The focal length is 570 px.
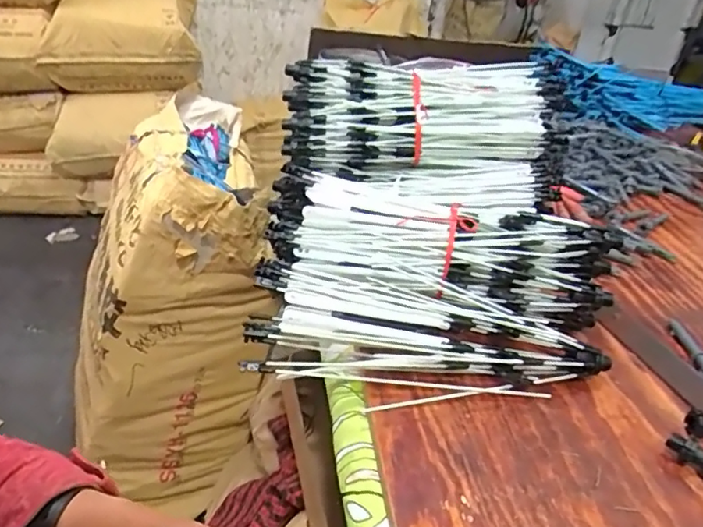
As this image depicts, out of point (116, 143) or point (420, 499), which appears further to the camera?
point (116, 143)

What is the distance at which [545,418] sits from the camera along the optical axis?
48.0 cm

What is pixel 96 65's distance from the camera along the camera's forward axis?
213.7 cm

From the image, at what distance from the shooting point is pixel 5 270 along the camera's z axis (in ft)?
6.57

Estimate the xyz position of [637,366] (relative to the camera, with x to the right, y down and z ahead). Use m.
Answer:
(0.281, 0.101, 0.560)

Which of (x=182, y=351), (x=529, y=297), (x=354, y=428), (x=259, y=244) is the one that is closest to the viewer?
(x=354, y=428)

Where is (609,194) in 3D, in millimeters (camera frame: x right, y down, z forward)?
(413, -110, 914)

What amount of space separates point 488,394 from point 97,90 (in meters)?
2.11

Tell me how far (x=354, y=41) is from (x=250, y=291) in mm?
820

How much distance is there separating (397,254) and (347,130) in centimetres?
20.4

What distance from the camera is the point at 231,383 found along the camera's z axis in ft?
3.33

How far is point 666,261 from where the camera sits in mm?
763

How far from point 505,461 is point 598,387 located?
5.70 inches

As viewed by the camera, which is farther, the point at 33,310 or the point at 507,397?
the point at 33,310

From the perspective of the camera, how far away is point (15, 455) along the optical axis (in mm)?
360

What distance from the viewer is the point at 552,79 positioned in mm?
676

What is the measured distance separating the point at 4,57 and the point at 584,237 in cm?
224.2

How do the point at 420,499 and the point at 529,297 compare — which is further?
the point at 529,297

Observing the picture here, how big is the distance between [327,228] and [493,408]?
0.22 metres

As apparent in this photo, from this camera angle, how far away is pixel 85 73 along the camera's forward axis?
6.989 ft

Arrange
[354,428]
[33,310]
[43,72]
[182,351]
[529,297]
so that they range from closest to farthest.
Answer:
1. [354,428]
2. [529,297]
3. [182,351]
4. [33,310]
5. [43,72]

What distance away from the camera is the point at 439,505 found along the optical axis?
394 mm

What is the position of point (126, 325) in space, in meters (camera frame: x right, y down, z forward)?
(-0.347, 0.096, 0.868)
